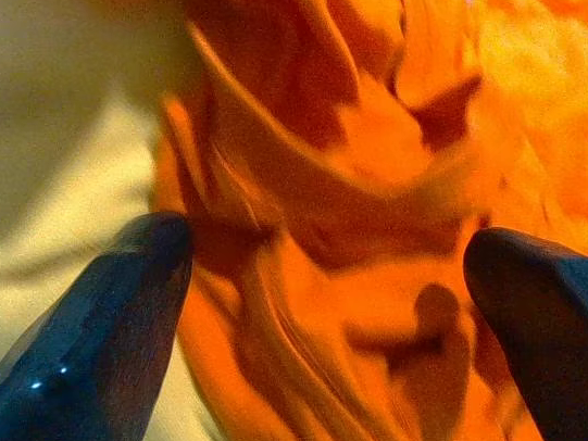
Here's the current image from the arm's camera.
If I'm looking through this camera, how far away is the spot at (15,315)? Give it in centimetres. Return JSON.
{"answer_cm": 9.6}
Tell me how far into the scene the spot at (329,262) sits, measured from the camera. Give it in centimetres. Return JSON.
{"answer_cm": 10.7}
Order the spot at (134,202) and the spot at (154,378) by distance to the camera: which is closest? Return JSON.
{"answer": "spot at (154,378)"}
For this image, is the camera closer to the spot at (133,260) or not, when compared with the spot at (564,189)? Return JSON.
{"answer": true}
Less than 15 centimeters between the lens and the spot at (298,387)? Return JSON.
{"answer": true}
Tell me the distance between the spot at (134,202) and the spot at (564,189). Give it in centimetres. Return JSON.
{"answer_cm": 15.1}
